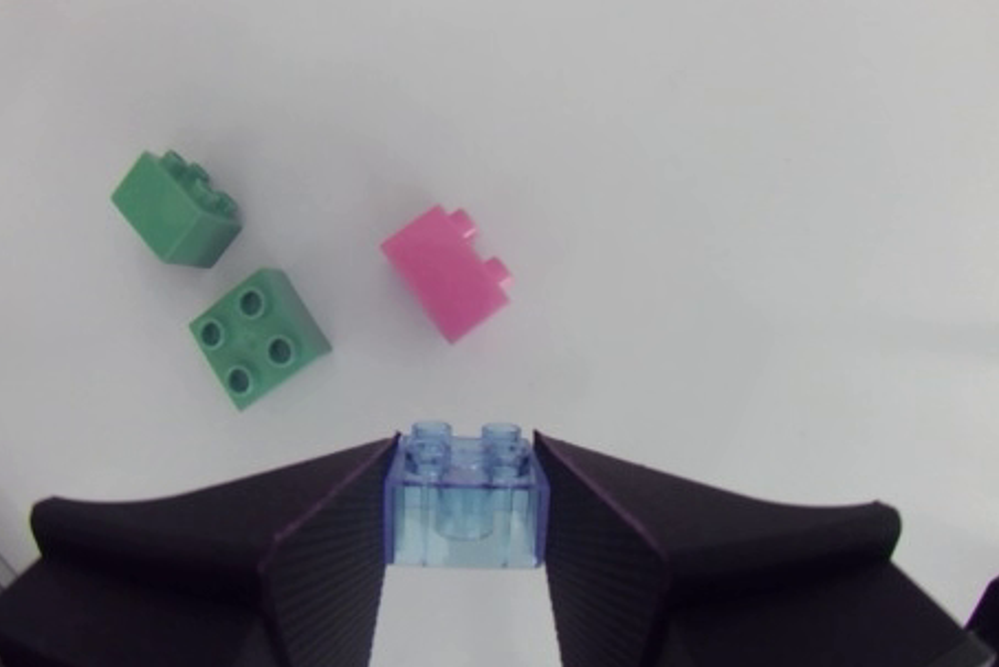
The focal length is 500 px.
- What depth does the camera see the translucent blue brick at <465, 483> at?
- About 8.9 cm.
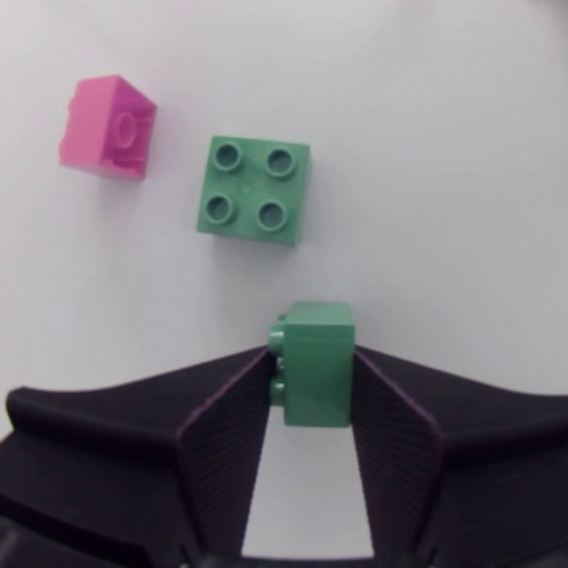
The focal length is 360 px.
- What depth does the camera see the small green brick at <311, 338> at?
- About 9.5 cm.
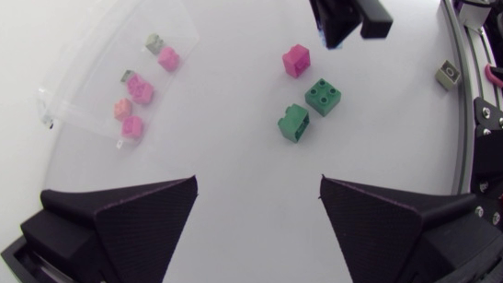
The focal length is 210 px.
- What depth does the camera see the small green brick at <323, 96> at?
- About 22.6 cm.
